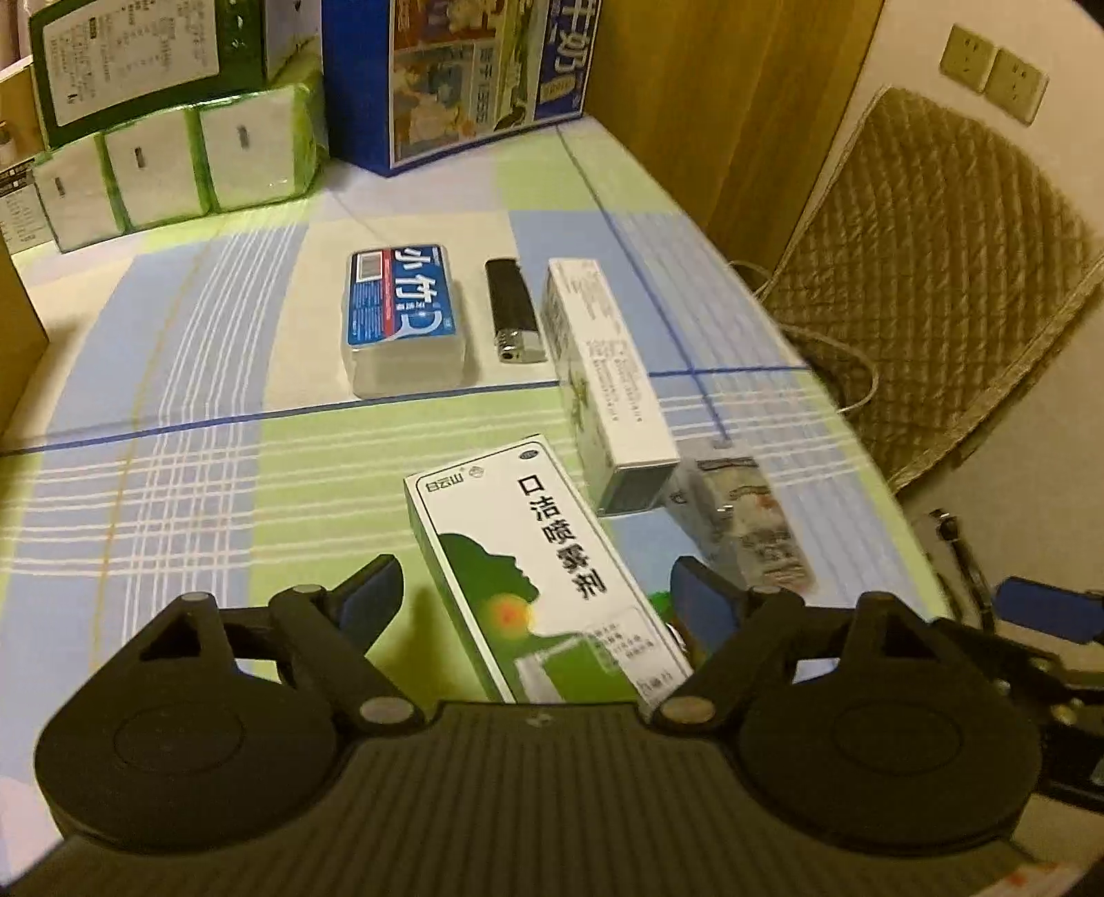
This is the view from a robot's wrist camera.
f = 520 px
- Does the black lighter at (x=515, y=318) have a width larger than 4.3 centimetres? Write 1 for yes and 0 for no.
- 0
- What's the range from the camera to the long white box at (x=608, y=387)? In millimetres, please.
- 204 millimetres.
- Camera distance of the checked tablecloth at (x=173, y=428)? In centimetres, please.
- 20.7 centimetres.
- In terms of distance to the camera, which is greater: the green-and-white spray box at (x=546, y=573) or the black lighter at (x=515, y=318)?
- The black lighter.
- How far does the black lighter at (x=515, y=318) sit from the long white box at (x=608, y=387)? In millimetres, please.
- 88 millimetres.
